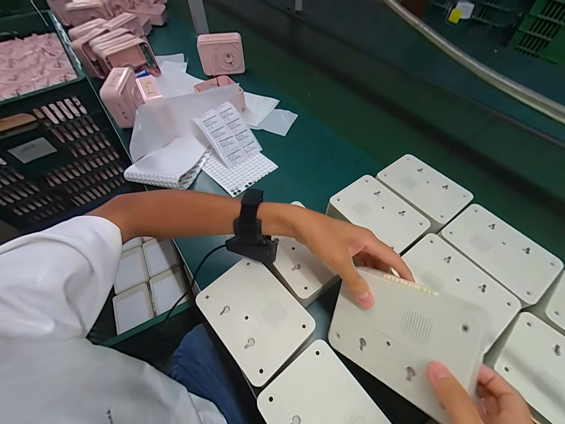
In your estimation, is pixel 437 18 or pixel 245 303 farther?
pixel 437 18

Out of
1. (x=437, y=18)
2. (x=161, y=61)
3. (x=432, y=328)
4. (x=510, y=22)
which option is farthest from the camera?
(x=437, y=18)

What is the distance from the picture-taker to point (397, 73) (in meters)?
0.74

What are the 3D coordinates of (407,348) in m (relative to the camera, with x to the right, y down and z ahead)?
(0.127, 0.139, 0.249)

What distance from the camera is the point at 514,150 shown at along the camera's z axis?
609mm

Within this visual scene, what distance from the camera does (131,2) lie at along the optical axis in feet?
2.96

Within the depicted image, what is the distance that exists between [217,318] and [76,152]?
76.6 centimetres

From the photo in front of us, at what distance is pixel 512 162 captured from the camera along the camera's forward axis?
62.1 centimetres

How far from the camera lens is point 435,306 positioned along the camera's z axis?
0.25m

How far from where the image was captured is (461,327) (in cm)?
22.3

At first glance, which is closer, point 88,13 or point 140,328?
point 140,328

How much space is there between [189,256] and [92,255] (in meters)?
0.17

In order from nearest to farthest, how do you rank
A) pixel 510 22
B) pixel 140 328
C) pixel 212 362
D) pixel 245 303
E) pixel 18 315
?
pixel 18 315 → pixel 245 303 → pixel 212 362 → pixel 140 328 → pixel 510 22

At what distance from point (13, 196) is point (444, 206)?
1.12 meters

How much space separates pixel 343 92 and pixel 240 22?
0.67m

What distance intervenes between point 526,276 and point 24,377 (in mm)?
577

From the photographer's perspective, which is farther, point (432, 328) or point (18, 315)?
point (432, 328)

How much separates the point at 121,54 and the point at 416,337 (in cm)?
86.6

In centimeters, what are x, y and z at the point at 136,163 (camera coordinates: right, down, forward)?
(-30.5, -10.0, 51.4)

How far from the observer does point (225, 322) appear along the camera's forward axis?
1.049 feet

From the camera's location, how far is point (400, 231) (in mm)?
389

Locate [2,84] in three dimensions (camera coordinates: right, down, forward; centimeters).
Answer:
(-80.6, -36.7, 70.9)

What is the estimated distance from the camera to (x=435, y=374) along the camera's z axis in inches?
8.59
